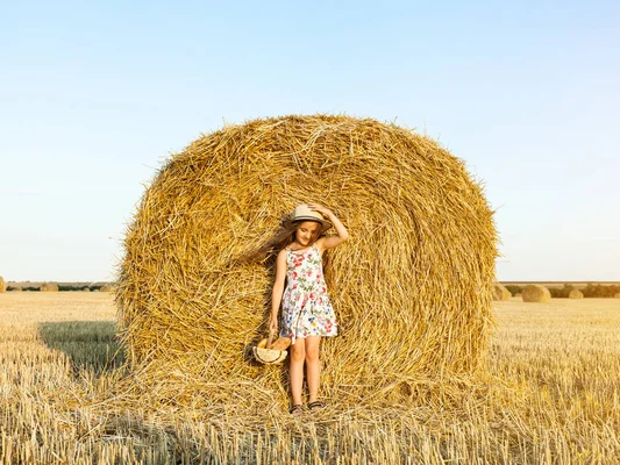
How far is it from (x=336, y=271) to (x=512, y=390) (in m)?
1.67

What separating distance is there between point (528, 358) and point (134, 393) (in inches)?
173

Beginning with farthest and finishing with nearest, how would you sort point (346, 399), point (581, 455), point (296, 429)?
1. point (346, 399)
2. point (296, 429)
3. point (581, 455)

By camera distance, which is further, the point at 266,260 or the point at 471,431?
the point at 266,260

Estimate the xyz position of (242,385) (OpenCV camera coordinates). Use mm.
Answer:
(-538, 1219, 5123)

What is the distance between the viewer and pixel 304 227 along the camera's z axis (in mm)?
4965

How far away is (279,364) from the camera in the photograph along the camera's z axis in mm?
5153

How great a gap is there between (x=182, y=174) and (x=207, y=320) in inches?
48.4

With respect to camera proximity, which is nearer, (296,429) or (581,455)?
(581,455)

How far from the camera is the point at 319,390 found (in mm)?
5082

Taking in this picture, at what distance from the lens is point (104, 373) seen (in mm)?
5665

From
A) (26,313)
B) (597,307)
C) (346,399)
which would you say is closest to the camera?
(346,399)

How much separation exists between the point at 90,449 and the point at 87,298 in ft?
70.2

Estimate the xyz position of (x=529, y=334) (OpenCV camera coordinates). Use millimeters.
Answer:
(3406, 1577, 9944)

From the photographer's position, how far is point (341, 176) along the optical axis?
17.4ft

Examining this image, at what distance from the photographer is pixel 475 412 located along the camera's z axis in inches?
182

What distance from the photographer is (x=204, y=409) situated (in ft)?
15.5

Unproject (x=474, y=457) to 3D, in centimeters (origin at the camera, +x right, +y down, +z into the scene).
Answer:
(83, 114, 324)

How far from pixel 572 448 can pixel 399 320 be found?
6.26 feet

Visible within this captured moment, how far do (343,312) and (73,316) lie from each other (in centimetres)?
949

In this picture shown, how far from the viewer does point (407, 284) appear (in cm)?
527

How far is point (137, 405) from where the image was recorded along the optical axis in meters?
4.73

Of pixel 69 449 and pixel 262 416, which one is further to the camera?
pixel 262 416
